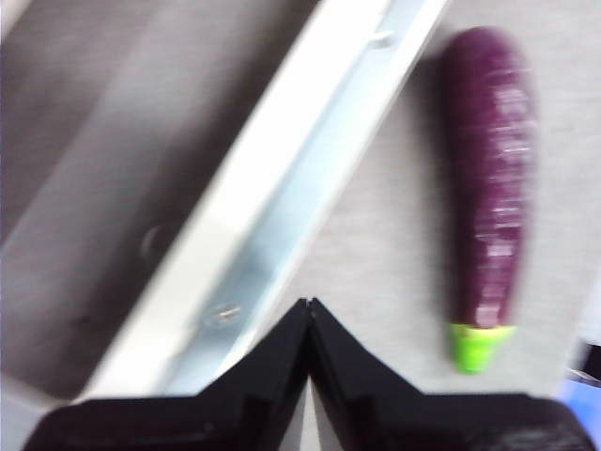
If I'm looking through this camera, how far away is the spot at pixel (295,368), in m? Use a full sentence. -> Along the camera's viewing axis, the spot at pixel (295,368) is 0.096 m out.
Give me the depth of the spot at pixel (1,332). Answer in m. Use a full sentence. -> The camera sees the spot at pixel (1,332) at a depth of 0.177 m.
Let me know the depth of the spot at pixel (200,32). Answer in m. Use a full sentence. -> Along the camera's viewing axis, the spot at pixel (200,32) is 0.199 m out.
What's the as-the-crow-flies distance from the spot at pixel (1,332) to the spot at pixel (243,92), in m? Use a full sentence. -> The actual distance between the spot at pixel (1,332) and the spot at pixel (243,92) is close to 0.147 m.
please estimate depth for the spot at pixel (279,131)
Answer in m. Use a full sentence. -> Along the camera's viewing axis, the spot at pixel (279,131) is 0.165 m out.
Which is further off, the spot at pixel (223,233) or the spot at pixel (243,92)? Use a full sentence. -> From the camera's viewpoint, the farther of the spot at pixel (223,233) and the spot at pixel (243,92) is the spot at pixel (243,92).
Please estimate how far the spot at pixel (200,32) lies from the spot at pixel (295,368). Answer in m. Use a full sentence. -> The distance separating the spot at pixel (200,32) and the spot at pixel (295,368) is roughly 0.167 m.
